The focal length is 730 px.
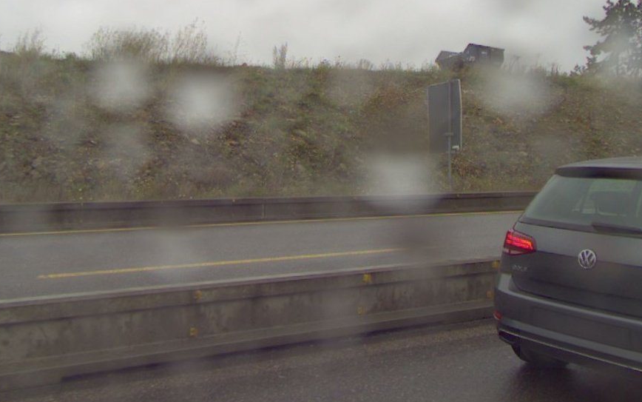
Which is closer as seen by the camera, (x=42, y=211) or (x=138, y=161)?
(x=42, y=211)

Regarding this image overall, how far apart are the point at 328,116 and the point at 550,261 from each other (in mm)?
23444

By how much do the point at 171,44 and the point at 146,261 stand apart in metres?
19.6

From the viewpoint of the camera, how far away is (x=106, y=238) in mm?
10376

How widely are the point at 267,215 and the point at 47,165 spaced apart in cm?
761

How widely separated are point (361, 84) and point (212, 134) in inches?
413

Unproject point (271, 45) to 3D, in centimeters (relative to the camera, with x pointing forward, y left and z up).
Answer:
(3204, 226, 665)

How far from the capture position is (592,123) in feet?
120

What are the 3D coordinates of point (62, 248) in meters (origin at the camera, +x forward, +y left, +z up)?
(9.34, 3.41, -0.61)

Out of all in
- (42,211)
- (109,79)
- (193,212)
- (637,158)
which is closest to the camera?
(42,211)

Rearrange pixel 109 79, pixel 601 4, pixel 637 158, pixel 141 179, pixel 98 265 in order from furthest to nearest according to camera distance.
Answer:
pixel 601 4, pixel 637 158, pixel 109 79, pixel 141 179, pixel 98 265

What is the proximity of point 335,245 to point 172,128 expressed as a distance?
13461mm

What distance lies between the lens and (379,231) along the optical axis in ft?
39.4

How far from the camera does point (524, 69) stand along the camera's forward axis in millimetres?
41602

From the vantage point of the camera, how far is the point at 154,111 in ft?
75.2

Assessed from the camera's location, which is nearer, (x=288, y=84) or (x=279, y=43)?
(x=288, y=84)

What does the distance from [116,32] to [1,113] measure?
22.4 feet

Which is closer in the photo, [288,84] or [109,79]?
[109,79]

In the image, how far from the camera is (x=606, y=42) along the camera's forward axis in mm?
75809

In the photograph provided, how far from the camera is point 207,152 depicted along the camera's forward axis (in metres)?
21.9

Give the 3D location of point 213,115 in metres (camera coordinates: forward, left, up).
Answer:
(23.94, 3.60, 2.71)

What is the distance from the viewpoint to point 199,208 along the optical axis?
13492 millimetres

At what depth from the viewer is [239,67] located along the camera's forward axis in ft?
93.5
